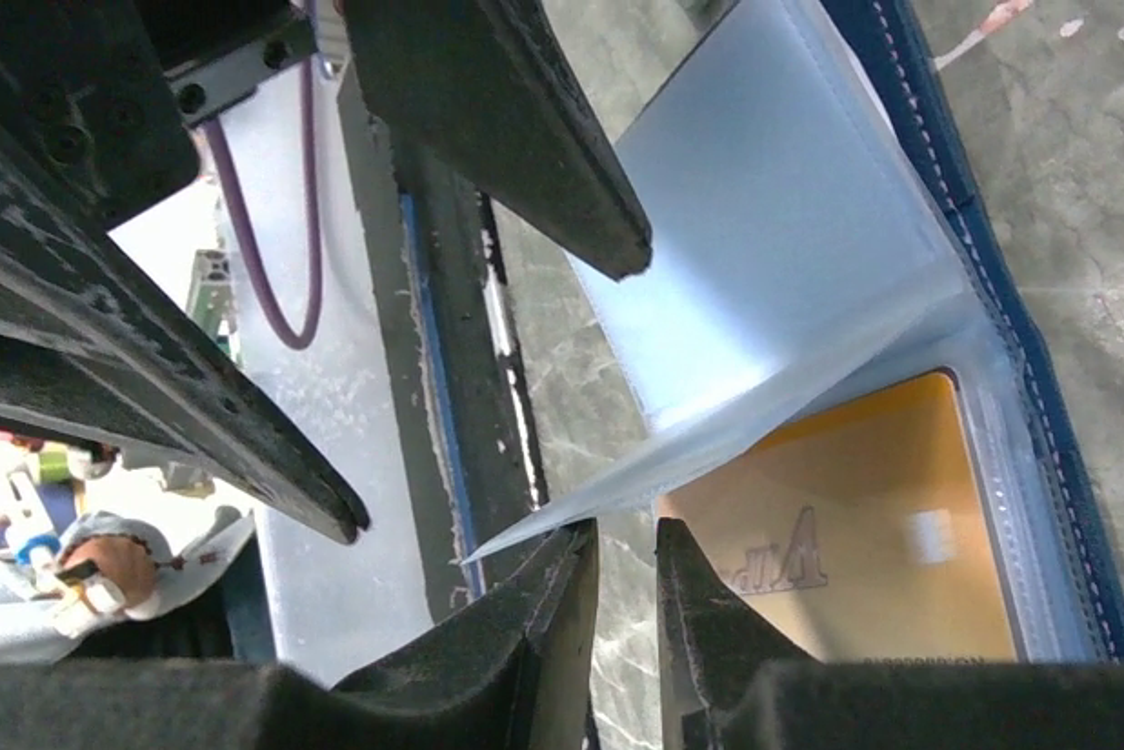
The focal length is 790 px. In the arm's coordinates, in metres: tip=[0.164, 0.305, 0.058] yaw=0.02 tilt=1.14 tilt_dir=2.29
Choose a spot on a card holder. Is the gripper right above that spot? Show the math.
Card holder: pixel (819, 295)
Going straight down, the gripper lands at: (753, 511)
Gap right in the picture ≈ 0.018 m
Gap up in the picture ≈ 0.045 m
Picture right, in the arm's axes = (cos(yaw), sin(yaw)) = (cos(0.02), sin(0.02)) = (1.000, 0.020)
Picture up, in the arm's axes = (-sin(yaw), cos(yaw)) = (-0.020, 1.000)
Move = gap right * picture right + gap up * picture up = 0.018 * (1.000, 0.020) + 0.045 * (-0.020, 1.000) = (0.017, 0.045) m
New position = tip + move = (0.164, 0.305) + (0.017, 0.045) = (0.181, 0.350) m
Length of the move = sqrt(0.017^2 + 0.045^2) = 0.048 m
Lined up (within 0.02 m)? 0.048 >= 0.02, so no
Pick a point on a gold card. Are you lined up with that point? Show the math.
Gold card: pixel (835, 519)
Going straight down, the gripper lands at: (753, 511)
Gap right in the picture ≈ 0.021 m
Gap up in the picture ≈ 0.002 m
Picture right, in the arm's axes = (cos(yaw), sin(yaw)) = (cos(0.02), sin(0.02)) = (1.000, 0.020)
Picture up, in the arm's axes = (-sin(yaw), cos(yaw)) = (-0.020, 1.000)
Move = gap right * picture right + gap up * picture up = 0.021 * (1.000, 0.020) + 0.002 * (-0.020, 1.000) = (0.021, 0.002) m
New position = tip + move = (0.164, 0.305) + (0.021, 0.002) = (0.185, 0.307) m
Length of the move = sqrt(0.021^2 + 0.002^2) = 0.021 m
Lined up (within 0.02 m)? 0.021 >= 0.02, so no
